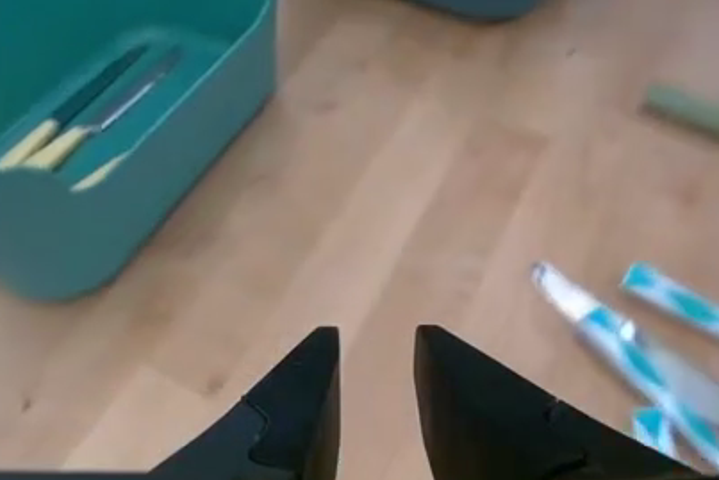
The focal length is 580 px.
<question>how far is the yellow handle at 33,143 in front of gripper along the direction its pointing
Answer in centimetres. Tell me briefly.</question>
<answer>About 32.1 cm.</answer>
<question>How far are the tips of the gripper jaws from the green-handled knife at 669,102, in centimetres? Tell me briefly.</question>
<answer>Approximately 38.4 cm.</answer>
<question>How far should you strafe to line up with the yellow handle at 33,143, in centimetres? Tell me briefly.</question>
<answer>21.9 cm left.</answer>
